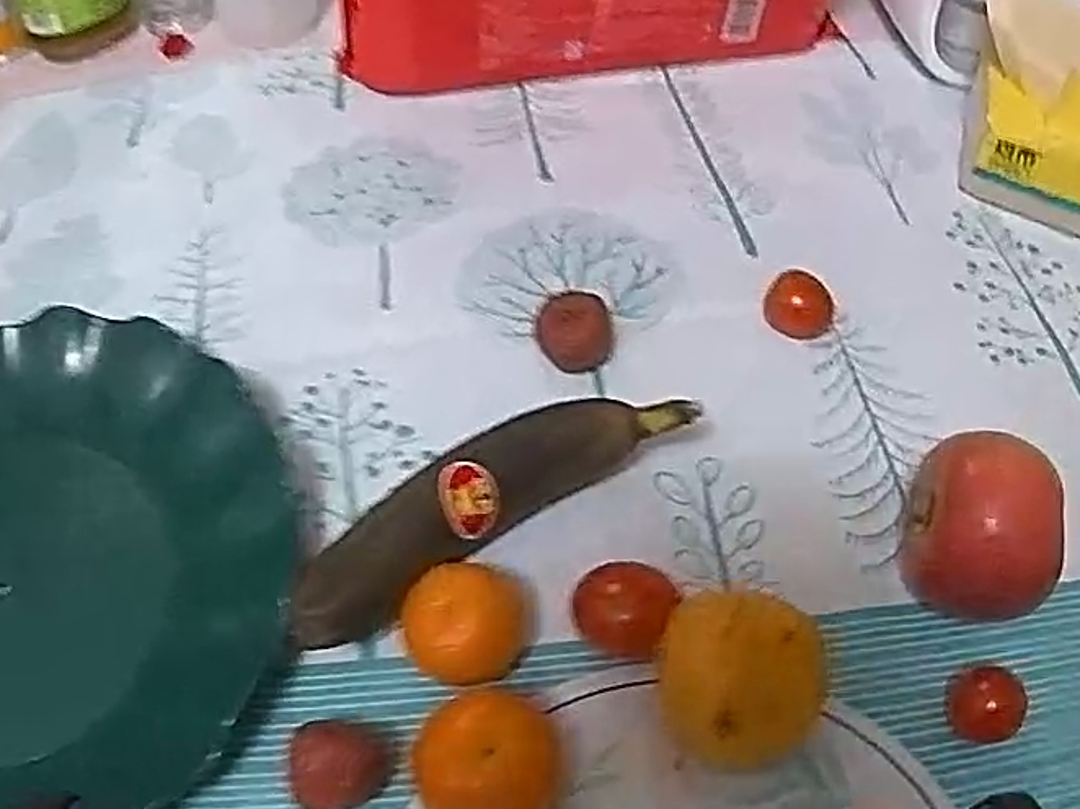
Input: Trimming the picture strip by strip from its bottom, does the very dark banana survive longer than the yellow fruit near (743, 680)?
Output: yes
Input: To put a marker next to the yellow fruit near (743, 680) on the side nearest the very dark banana, should it go on the right or left of the yellow fruit near (743, 680) in the photo?
Output: left
Input: To bring the very dark banana into the middle of the view after focusing on the yellow fruit near (743, 680), should I tell the operator to pan right or left?
Output: left
Input: With y measured downward from the top of the image, whose center has the higher y number, the yellow fruit near (743, 680) or the very dark banana?
Output: the yellow fruit
